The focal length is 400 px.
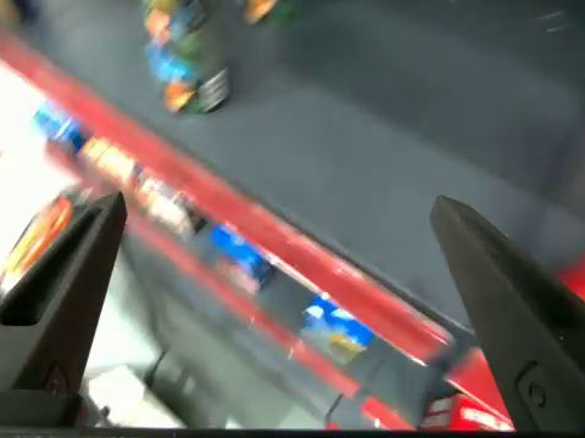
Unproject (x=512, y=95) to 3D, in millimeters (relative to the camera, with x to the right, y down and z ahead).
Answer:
(203, -115, 387)

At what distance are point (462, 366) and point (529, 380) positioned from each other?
0.247 meters

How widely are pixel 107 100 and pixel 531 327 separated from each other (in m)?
0.417

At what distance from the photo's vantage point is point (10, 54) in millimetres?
448

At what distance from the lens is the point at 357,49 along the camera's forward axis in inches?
16.36

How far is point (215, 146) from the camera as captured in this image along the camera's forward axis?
1.197ft

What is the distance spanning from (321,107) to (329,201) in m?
0.101

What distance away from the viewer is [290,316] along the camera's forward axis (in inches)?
25.15

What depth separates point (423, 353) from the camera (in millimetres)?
314

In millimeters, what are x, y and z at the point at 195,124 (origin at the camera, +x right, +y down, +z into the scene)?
(-94, -91, 376)

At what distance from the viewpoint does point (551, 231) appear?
1.071ft

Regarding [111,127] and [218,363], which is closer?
[111,127]

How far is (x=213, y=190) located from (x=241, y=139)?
5.4 centimetres

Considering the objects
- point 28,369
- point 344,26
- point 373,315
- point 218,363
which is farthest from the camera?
point 218,363

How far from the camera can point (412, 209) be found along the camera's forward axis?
1.105 ft

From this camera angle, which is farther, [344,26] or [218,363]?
[218,363]

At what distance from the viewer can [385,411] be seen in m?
0.600

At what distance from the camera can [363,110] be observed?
0.382m

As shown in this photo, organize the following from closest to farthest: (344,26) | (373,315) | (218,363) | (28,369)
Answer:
1. (28,369)
2. (373,315)
3. (344,26)
4. (218,363)

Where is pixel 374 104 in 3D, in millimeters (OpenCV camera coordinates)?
(77, -109, 385)

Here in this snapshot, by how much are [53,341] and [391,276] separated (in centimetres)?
27.2

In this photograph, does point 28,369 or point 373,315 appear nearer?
point 28,369

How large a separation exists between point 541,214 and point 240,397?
2.923 ft
